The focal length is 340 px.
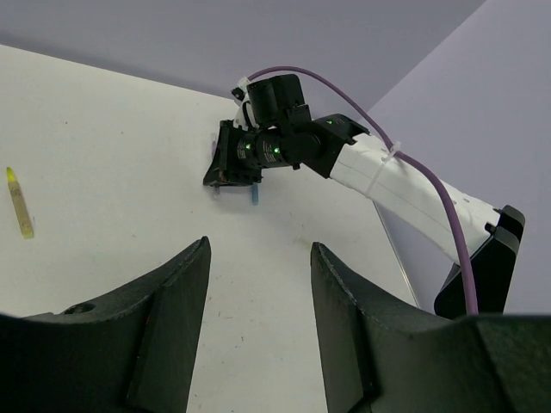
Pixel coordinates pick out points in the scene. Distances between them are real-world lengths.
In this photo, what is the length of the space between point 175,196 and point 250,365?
29.7cm

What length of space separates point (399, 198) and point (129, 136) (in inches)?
18.01

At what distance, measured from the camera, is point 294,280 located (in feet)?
2.048

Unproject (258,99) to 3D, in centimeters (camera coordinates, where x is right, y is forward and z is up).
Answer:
(-2.1, 44.6, 14.5)

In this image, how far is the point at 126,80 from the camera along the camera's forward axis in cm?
64.0

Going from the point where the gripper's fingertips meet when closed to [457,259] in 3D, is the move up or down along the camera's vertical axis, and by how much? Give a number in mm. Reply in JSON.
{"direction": "down", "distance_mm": 35}

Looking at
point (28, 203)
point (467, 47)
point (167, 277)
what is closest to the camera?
point (167, 277)

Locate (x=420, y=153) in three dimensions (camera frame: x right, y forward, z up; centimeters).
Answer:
(36.7, 84.2, 13.9)

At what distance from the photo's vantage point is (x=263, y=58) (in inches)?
28.06

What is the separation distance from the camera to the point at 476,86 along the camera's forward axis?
738 millimetres

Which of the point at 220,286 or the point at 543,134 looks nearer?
the point at 220,286

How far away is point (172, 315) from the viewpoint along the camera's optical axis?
0.094 metres

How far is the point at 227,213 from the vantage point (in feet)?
2.022

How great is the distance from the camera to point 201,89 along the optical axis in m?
0.740

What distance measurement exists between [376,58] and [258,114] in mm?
487

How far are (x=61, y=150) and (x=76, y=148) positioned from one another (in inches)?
0.81

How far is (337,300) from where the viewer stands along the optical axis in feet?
0.309

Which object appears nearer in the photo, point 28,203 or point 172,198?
point 28,203

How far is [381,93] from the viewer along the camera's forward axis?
0.916 m

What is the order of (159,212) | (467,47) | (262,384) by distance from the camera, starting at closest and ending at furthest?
(262,384), (159,212), (467,47)

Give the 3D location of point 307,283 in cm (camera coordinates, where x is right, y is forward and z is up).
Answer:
(6.3, 63.1, -14.0)

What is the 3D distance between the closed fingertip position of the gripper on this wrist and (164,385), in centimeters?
7.1

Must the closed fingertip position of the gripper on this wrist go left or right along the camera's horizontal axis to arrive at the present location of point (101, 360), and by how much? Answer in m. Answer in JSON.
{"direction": "left", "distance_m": 0.023}

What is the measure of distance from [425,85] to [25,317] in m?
0.912

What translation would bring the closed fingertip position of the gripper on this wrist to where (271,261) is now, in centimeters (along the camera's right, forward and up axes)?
(0.1, 46.9, -7.8)

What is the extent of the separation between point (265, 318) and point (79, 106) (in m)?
0.471

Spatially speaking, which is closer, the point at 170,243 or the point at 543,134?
the point at 170,243
